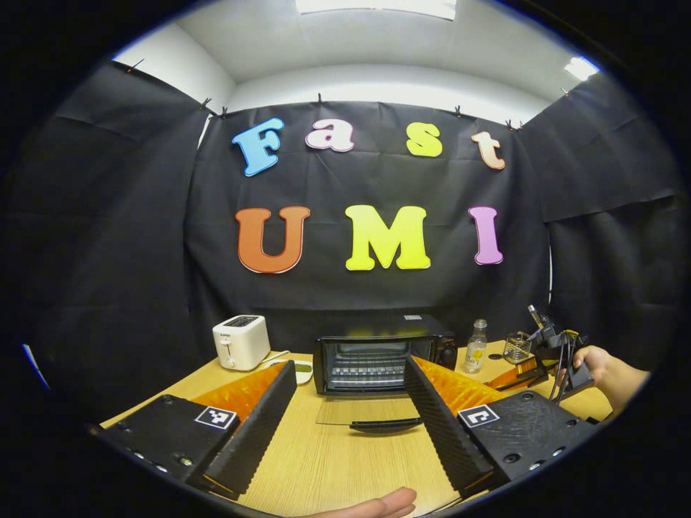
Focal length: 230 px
Is the spot at pixel [356, 311] out past 1.1 meters from the camera? True or false? False.
At what distance from the camera does the spot at pixel [181, 283] appear? Reply in plain English. About 0.75 meters.
Give the pixel coordinates of the door handle. [386, 425]
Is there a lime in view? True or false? False.
